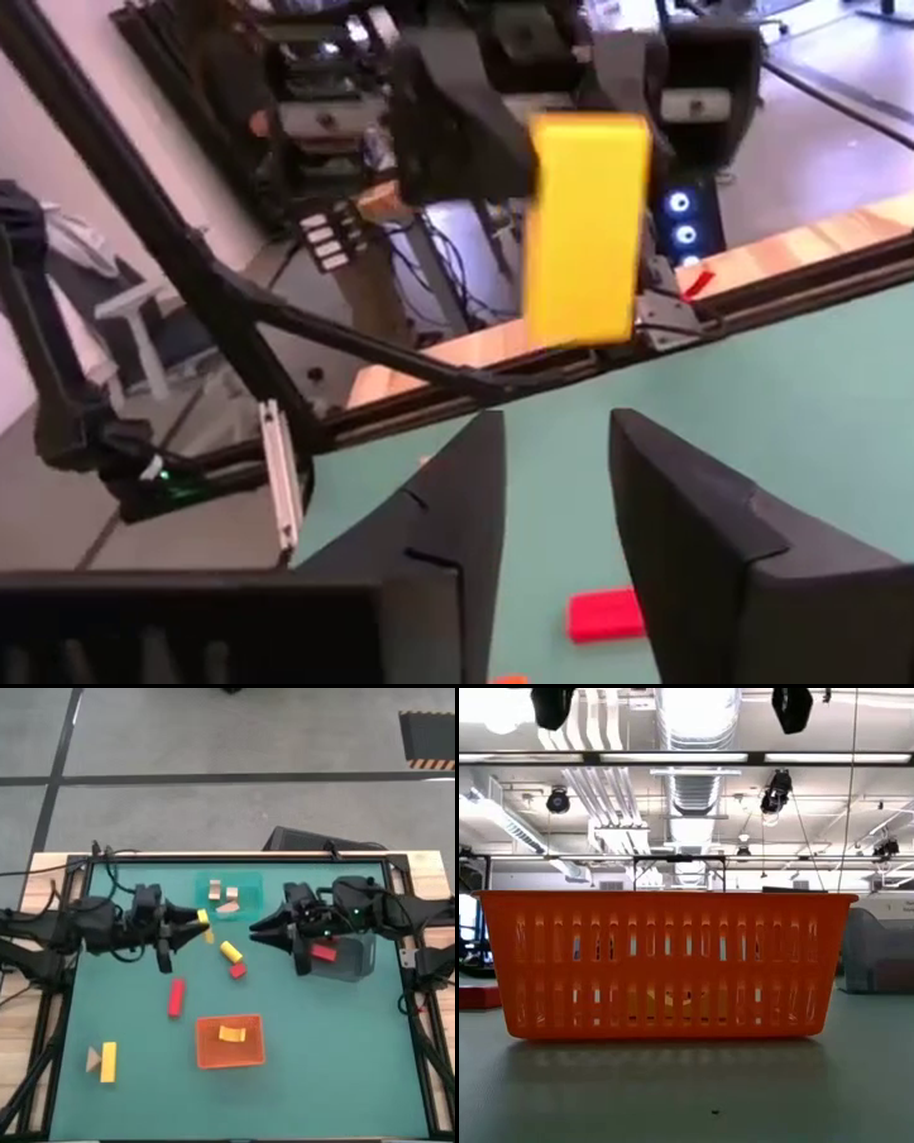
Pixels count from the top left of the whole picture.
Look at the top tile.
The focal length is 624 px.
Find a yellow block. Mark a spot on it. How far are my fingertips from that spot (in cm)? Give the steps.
Where the fingertips would meet: at (572, 447), depth ≈ 10.9 cm
Yellow block: at (587, 224), depth ≈ 16.5 cm
Forward = object depth - fingertip depth = 16.5 - 10.9 = 5.6 cm
Right of the fingertips ≈ 0.9 cm
Down from the fingertips ≈ -4.9 cm
Straight-line distance = √(forward² + right² + down²) = √(5.6² + 0.9² + (-4.9)²) = 7.5 cm
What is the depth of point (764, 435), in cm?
52.0
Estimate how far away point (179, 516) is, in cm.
80.4
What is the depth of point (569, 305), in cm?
17.3
